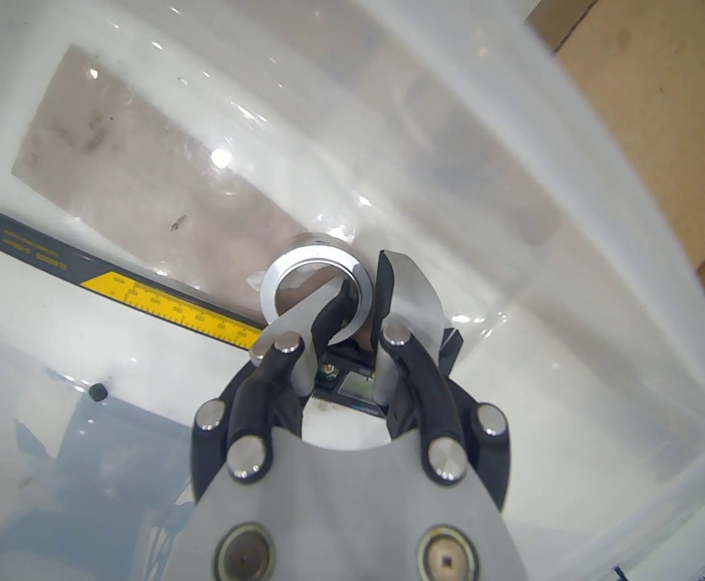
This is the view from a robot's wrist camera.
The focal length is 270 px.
From this vantage point, how far off is the spot at pixel x=253, y=374?
A: 7.4 inches B: 3.0 inches C: 4.7 inches
Answer: B
please estimate depth for the black-and-yellow ruler seen at x=166, y=308
A: 4.5 inches B: 0.7 inches C: 2.4 inches D: 1.3 inches
Answer: A
How much is the distance from the spot at pixel x=579, y=368 to the black-and-yellow ruler seen at x=166, y=308?
A: 4.6 inches B: 9.9 inches C: 2.2 inches
Answer: B
is the spot at pixel x=579, y=368 further away than 2.9 inches from cam
A: No B: Yes
Answer: B
